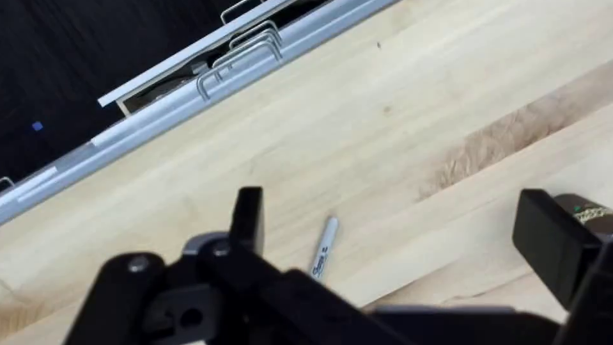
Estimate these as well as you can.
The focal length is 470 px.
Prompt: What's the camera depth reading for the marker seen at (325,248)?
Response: 503 mm

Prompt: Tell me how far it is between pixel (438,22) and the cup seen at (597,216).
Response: 235 mm

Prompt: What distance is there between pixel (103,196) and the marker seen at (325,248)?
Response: 235 mm

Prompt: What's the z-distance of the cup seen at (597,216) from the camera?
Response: 443 mm

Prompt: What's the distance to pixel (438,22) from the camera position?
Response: 439 mm

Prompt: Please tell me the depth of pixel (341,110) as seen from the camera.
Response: 462 mm

